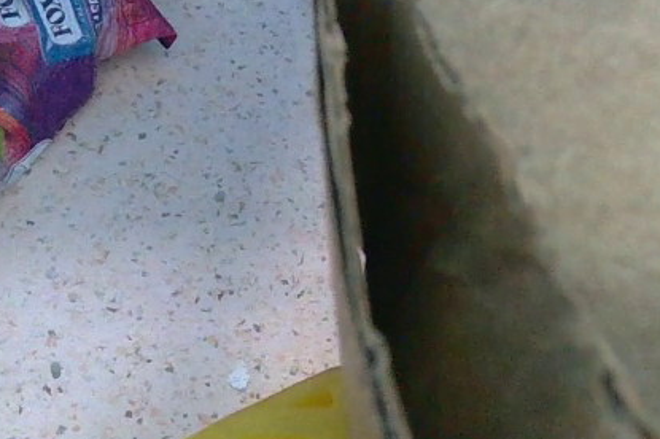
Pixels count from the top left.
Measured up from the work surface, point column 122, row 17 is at 0.025 m.
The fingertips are 0.156 m off the work surface.
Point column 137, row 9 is 0.025 m above the work surface.
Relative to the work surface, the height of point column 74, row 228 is 0.000 m.
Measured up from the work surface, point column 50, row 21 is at 0.027 m.
